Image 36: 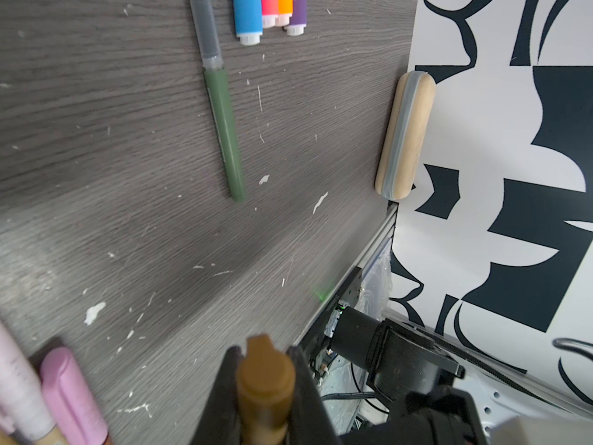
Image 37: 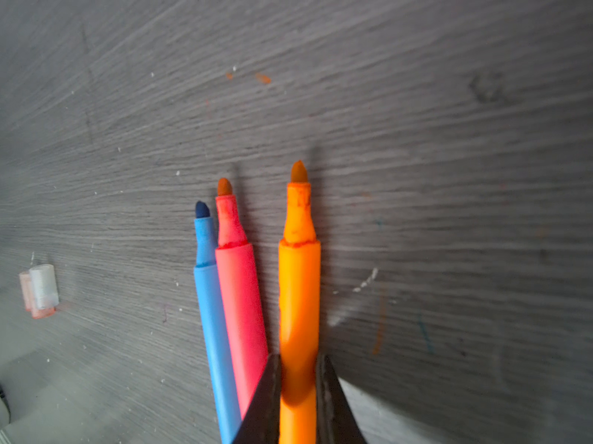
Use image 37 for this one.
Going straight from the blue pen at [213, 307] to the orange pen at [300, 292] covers 4.5 centimeters.
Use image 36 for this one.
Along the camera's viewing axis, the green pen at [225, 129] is 16.3 centimeters out.
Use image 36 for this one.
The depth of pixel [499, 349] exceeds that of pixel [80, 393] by 55.2 centimeters.
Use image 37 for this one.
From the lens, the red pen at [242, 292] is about 9.9 centimeters away.
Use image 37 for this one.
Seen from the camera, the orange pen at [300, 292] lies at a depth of 8.5 centimeters.
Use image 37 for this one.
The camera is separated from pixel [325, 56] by 8.2 centimeters.
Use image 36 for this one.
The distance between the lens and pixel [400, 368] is 37.1 centimeters.
